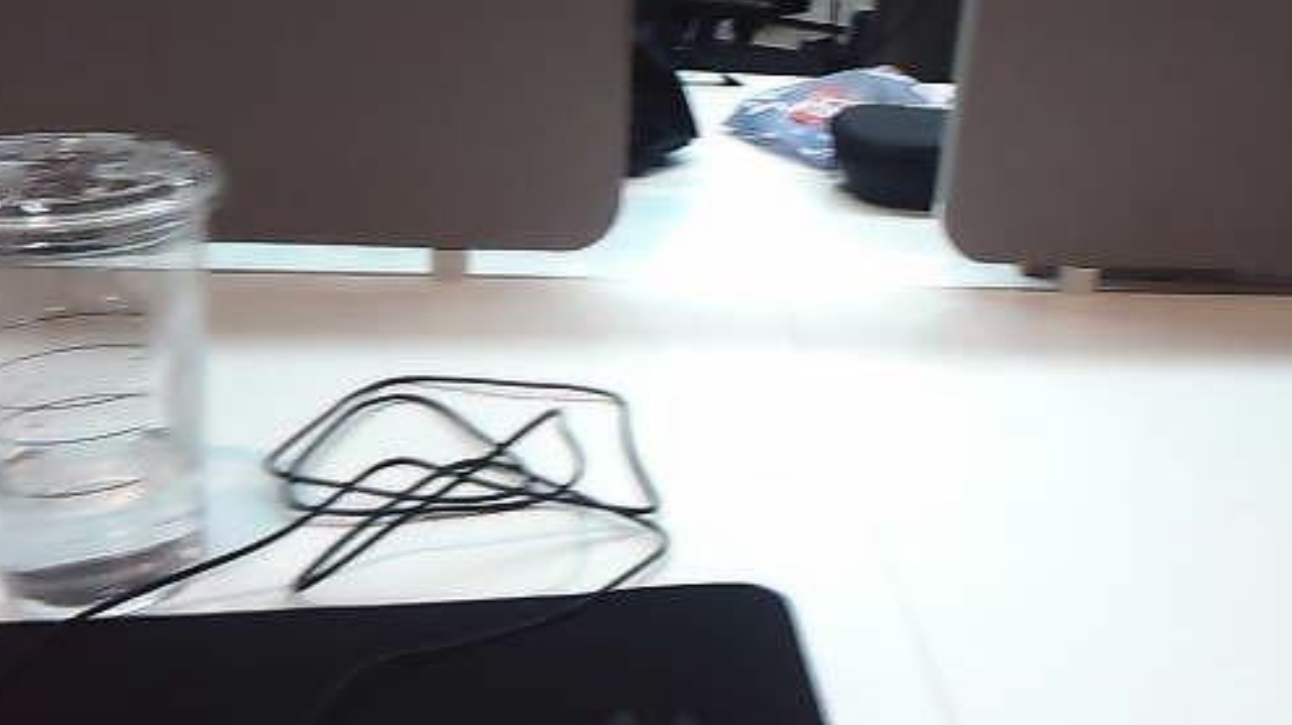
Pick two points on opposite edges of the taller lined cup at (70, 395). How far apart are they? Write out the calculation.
Actual span ≈ 15.5 cm
Edges: (70, 134), (70, 606)
Apparent span = 606 − 134 = 472 px
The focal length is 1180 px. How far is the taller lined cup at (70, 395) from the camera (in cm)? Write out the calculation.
Distance = focal length × actual span / apparent span = 1180 × 15.5 / 472 = 38.8 cm
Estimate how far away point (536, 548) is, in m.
0.46
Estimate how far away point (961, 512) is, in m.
0.51
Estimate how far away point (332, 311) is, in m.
0.66
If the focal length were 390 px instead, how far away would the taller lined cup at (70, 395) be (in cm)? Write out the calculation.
Distance = focal length × actual span / apparent span = 390 × 15.5 / 472 = 12.8 cm
